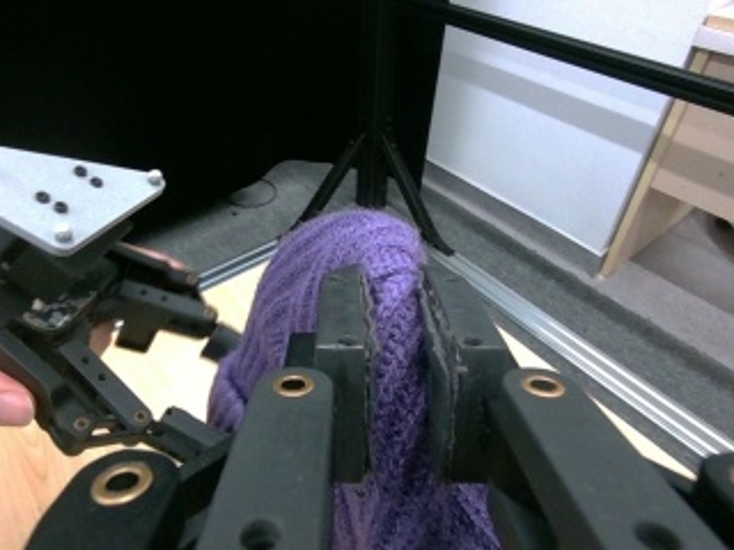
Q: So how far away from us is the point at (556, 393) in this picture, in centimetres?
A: 7.0 cm
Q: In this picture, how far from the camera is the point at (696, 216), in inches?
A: 69.5 in
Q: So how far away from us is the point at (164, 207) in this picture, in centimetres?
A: 157.6 cm
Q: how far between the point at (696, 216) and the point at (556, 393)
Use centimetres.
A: 204.1 cm
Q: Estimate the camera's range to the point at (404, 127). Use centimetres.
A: 155.6 cm
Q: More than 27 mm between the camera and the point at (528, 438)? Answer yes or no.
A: Yes
